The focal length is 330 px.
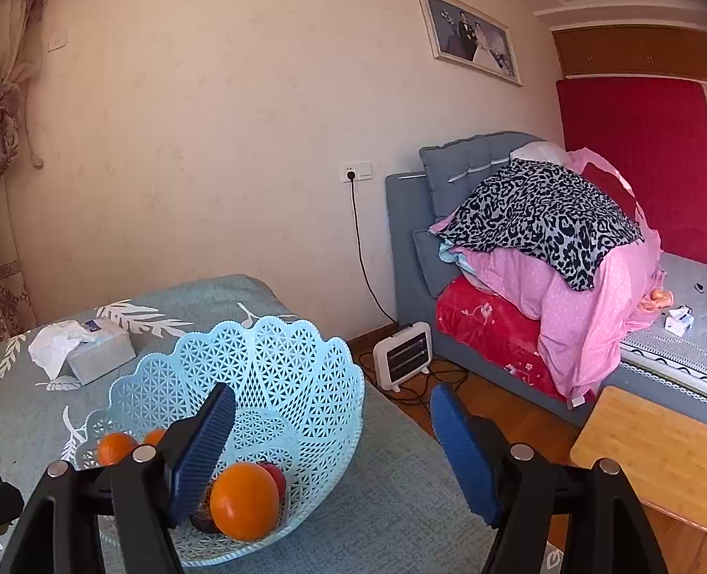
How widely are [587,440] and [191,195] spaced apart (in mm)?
1533

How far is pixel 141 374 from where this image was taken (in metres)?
0.240

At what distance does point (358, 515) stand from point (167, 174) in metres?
1.297

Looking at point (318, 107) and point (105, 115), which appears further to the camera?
point (318, 107)

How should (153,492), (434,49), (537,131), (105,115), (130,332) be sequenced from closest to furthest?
(153,492), (130,332), (105,115), (434,49), (537,131)

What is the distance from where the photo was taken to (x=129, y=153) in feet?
3.162

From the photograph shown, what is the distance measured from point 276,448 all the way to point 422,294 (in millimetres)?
1457

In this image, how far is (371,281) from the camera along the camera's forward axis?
1698mm

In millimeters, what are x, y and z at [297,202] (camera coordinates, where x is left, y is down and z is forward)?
(240, -374, 1397)

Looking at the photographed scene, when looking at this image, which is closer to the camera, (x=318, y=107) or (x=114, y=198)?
(x=114, y=198)

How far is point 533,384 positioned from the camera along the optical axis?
3.610 feet

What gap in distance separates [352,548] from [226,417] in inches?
4.36

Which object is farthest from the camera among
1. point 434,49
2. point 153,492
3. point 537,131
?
point 537,131

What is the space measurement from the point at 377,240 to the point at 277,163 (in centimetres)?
63.6

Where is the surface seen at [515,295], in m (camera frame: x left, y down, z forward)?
(-0.638, 0.027, 1.178)

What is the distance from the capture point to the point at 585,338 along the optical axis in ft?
2.812

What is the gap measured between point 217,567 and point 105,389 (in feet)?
0.898

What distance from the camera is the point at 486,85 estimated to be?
191.6 centimetres

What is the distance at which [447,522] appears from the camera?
5.52 inches

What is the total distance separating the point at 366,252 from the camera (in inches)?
64.77

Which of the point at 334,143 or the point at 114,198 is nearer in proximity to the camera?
the point at 114,198

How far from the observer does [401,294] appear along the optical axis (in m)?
1.731

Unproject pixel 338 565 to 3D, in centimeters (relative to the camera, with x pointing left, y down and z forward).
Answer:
(0.5, 14.5, 12.6)
